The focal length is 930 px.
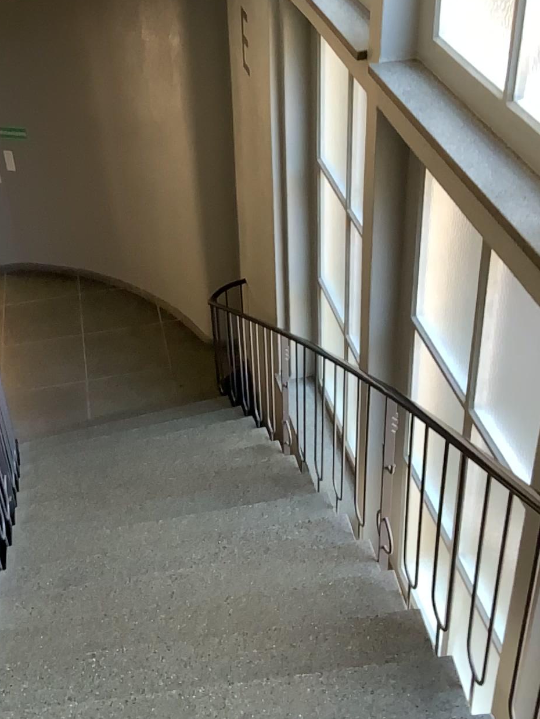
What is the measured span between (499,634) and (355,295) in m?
2.06

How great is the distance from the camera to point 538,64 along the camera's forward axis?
2.62 meters

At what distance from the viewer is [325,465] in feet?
15.9

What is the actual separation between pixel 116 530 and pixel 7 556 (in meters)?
0.54

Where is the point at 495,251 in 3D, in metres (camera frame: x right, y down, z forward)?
(0.64, -0.31, 2.65)

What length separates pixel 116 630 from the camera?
3480 millimetres

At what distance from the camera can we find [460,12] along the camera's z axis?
10.8 ft

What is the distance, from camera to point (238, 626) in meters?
3.47

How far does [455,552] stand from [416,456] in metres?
0.50

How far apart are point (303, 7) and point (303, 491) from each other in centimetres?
246

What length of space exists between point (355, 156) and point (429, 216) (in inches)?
16.2

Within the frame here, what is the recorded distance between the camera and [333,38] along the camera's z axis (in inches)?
160

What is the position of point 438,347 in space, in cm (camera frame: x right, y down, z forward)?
(71, -5, 394)

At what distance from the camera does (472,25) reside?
125 inches

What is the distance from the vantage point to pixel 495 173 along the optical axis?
2789 millimetres

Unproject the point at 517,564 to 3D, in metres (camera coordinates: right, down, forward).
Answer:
(0.60, 0.50, 2.33)

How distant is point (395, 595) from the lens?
11.9 feet
